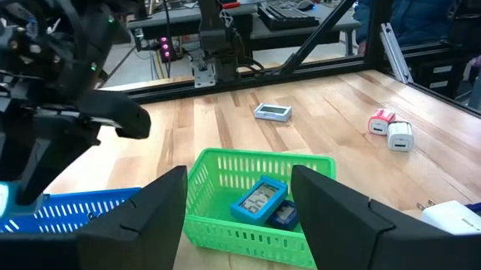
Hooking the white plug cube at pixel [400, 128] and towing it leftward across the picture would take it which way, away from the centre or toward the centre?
Toward the centre
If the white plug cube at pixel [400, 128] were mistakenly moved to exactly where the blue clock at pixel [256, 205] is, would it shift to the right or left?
Left
